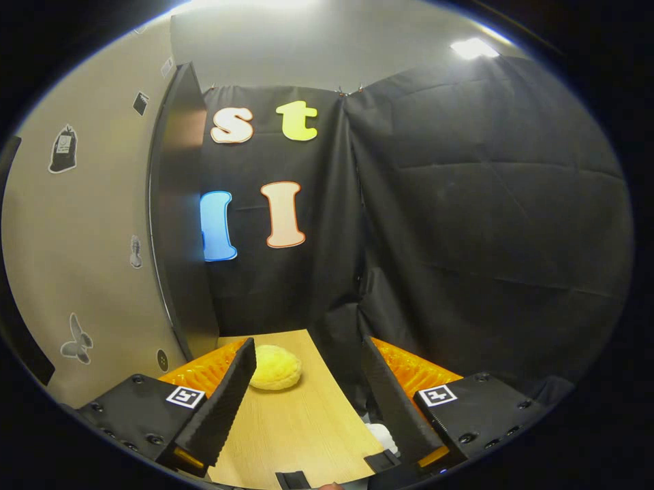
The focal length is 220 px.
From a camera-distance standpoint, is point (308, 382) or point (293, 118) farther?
point (293, 118)

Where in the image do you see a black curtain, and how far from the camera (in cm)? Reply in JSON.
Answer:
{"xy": [484, 224], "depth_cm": 48.2}

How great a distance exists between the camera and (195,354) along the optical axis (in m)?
0.315

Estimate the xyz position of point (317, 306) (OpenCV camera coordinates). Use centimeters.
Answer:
(-3.7, 30.2, 90.0)

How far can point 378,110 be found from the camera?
27.26 inches

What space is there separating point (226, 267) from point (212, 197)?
30.2 centimetres

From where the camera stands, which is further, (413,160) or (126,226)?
(413,160)

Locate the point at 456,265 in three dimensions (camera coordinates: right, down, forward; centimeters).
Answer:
(38.8, 6.7, 56.0)

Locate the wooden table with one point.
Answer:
[293,429]

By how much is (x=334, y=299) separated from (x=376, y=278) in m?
0.206

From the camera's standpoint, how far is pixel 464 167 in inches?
19.64

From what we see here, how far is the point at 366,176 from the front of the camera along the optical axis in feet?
2.596

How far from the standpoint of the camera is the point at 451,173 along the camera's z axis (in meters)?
0.536

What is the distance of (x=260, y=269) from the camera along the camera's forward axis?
0.808 metres

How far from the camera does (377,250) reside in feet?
2.662

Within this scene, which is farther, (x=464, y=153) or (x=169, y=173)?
(x=464, y=153)

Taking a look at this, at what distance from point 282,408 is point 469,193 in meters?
0.810

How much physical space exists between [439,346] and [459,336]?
0.087 meters

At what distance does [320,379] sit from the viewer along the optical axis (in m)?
0.502
